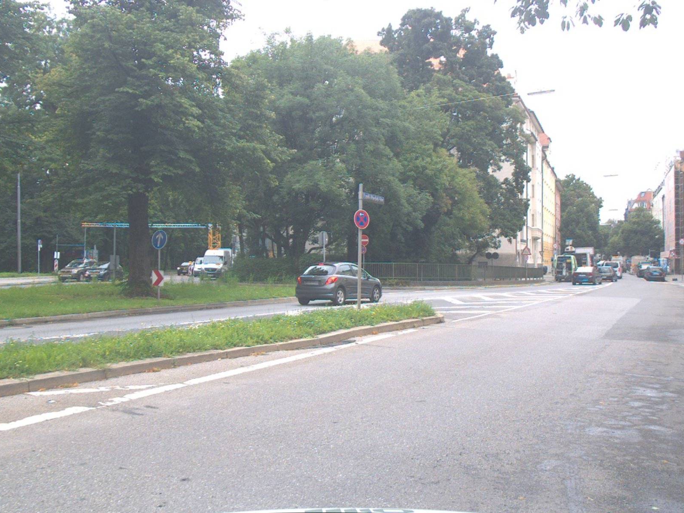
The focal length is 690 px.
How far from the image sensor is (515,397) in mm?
7985

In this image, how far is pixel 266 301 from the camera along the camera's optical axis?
26.0 meters

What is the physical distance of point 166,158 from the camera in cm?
2254

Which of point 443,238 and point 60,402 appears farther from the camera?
point 443,238

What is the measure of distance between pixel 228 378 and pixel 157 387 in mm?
990

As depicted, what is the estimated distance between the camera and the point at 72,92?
85.0 feet

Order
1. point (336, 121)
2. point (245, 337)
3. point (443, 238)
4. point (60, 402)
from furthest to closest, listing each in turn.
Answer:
point (443, 238) → point (336, 121) → point (245, 337) → point (60, 402)

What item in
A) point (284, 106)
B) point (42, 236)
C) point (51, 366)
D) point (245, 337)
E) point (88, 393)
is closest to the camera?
point (88, 393)

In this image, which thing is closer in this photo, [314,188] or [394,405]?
[394,405]

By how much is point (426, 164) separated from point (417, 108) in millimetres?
7302

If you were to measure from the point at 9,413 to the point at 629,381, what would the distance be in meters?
7.43

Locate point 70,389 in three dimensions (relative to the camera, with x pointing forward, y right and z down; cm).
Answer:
(760, -302, 141)

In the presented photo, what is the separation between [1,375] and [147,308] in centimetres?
1393

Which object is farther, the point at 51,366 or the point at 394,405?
the point at 51,366

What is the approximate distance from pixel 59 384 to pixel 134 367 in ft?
3.68

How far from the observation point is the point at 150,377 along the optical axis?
338 inches

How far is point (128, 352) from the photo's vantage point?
30.2 ft

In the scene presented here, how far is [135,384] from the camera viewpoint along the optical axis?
814 centimetres

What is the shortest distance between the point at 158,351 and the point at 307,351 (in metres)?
2.70

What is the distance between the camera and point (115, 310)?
20291 millimetres

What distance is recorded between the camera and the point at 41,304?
2170cm

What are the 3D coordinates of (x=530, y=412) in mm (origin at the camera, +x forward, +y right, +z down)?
(7179, 1943, 1530)

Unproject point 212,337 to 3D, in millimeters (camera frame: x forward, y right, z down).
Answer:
(10662, -2011, 1207)
